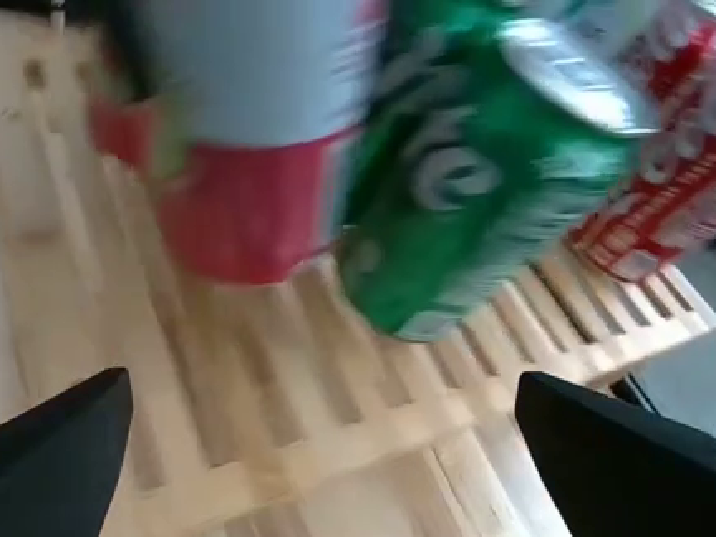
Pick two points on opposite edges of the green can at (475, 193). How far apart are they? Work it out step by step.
True size ≈ 12.6 cm
Edges: (362, 313), (601, 61)
Size in the image = sqrt((601 - 362)^2 + (313 - 61)^2) = 347 px
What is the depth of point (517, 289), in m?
0.297
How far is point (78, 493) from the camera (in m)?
0.083
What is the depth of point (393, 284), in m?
0.217
